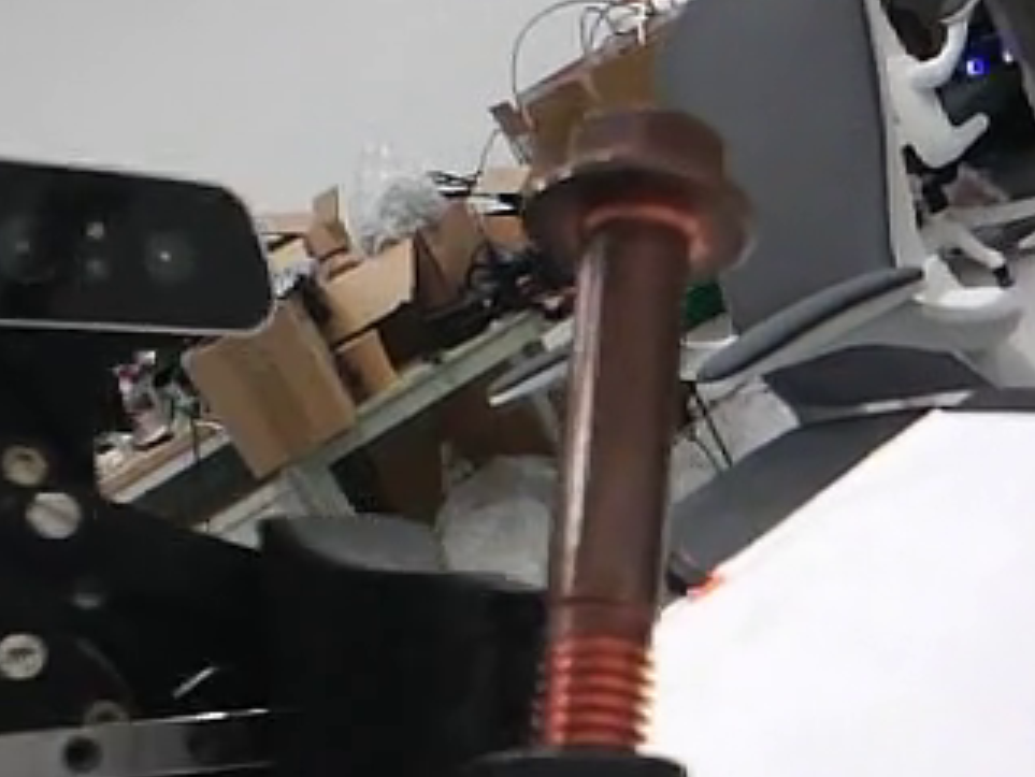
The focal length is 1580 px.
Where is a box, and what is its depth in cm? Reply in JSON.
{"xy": [275, 388], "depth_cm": 166.2}
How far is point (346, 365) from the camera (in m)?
1.765
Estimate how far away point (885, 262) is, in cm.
132.8
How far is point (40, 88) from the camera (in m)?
3.079
